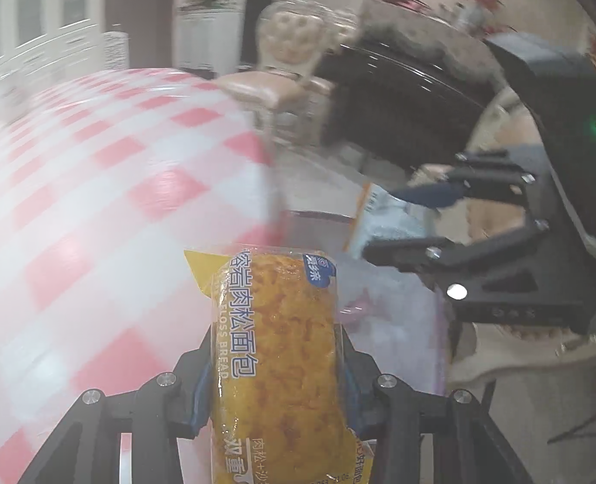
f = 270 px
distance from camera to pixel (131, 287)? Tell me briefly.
Pixel (131, 287) appears at a camera distance of 139 millimeters.
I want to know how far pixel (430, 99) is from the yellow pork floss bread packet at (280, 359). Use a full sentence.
The actual distance between pixel (430, 99) and the yellow pork floss bread packet at (280, 359) is close to 1704 millimeters.
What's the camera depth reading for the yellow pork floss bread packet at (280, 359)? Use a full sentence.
Seen from the camera, the yellow pork floss bread packet at (280, 359) lies at a depth of 85 millimeters.
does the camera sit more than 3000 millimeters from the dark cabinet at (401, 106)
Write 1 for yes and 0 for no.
0
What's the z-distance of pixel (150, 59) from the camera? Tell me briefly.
Pixel (150, 59) is at a depth of 2372 millimeters.
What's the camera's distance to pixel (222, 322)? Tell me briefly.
Pixel (222, 322) is at a depth of 91 millimeters.
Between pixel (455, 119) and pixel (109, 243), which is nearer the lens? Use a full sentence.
Of pixel (109, 243) and pixel (455, 119), the one in front from the camera's view is pixel (109, 243).
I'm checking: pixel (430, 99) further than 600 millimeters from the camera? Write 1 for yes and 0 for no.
1
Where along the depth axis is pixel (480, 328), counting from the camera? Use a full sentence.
The estimated depth of pixel (480, 328) from the camera is 421 millimeters.
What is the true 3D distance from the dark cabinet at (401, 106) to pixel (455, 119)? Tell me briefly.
The dark cabinet at (401, 106) and pixel (455, 119) are 358 millimeters apart.
